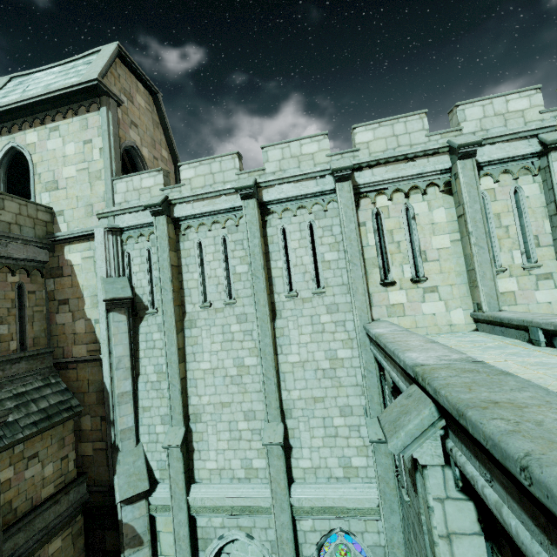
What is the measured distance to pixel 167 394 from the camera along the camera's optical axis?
33.1ft

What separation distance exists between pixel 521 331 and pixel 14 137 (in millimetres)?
19433

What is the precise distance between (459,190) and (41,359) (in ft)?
51.5

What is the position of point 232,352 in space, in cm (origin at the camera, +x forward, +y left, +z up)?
(984, 161, -260)

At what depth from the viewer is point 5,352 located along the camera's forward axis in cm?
941

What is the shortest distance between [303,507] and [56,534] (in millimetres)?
7940

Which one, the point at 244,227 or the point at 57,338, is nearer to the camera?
the point at 244,227

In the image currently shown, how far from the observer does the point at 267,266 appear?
9.90 meters

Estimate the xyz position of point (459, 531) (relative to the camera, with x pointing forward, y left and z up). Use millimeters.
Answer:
(3004, -1948, -2727)

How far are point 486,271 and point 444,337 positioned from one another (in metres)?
2.29

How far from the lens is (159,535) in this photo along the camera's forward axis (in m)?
9.46

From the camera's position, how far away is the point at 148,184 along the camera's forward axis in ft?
35.2

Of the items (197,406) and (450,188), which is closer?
(450,188)

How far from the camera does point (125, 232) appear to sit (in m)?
10.9

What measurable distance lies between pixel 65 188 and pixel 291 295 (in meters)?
10.3

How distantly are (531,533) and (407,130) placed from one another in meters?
10.1

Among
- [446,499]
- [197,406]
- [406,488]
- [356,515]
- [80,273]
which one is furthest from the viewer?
[80,273]

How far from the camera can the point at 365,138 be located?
30.6 feet

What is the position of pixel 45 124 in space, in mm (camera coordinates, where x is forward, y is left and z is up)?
(11805, 9868, 6511)

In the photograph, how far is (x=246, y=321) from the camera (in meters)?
9.89

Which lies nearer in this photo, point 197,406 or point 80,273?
point 197,406

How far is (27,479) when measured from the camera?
334 inches

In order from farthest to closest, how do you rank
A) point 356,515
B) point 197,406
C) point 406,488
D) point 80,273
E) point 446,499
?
point 80,273, point 197,406, point 356,515, point 406,488, point 446,499
